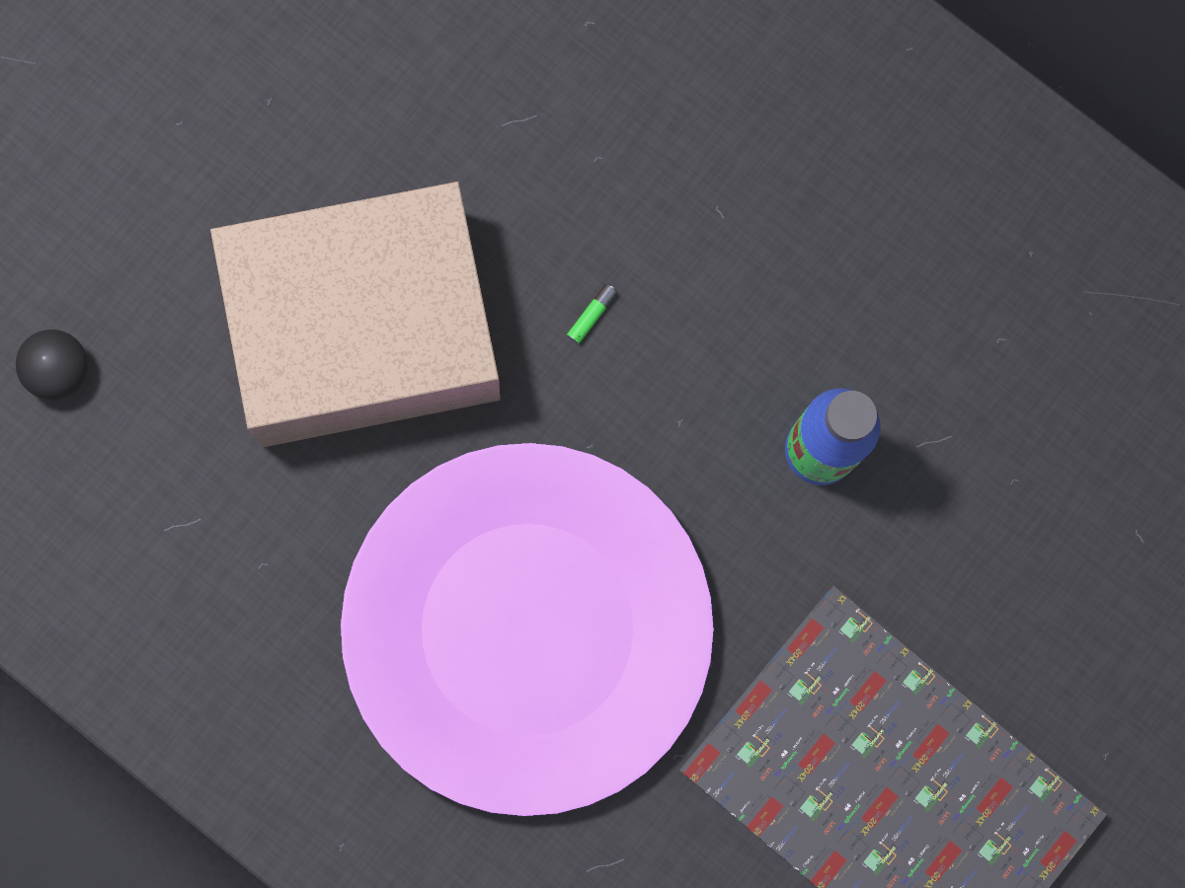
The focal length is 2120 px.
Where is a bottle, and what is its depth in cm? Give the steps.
Position in the image: (832, 436)
Endpoints: (806, 410), (859, 462)
Span in the image = √((859 - 806)² + (462 - 410)²) = 74 px
Real span ≈ 4.6 cm
Distance from the camera = focal length · real span / span in the image = 2120 · 4.6 / 74 = 131.8 cm
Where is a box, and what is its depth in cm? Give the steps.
Position in the image: (355, 315)
Endpoints: (231, 339), (480, 291)
Span in the image = √((480 - 231)² + (339 - 291)²) = 254 px
Real span ≈ 16.1 cm
Distance from the camera = focal length · real span / span in the image = 2120 · 16.1 / 254 = 134.4 cm
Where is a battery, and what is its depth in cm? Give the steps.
Position in the image: (592, 314)
Endpoints: (571, 340), (612, 287)
Span in the image = √((612 - 571)² + (340 - 287)²) = 67 px
Real span ≈ 4.6 cm
Distance from the camera = focal length · real span / span in the image = 2120 · 4.6 / 67 = 145.6 cm
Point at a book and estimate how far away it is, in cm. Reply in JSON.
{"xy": [885, 770], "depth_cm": 138.2}
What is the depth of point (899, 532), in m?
1.419
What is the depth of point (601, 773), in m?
1.371
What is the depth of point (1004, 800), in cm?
138.1
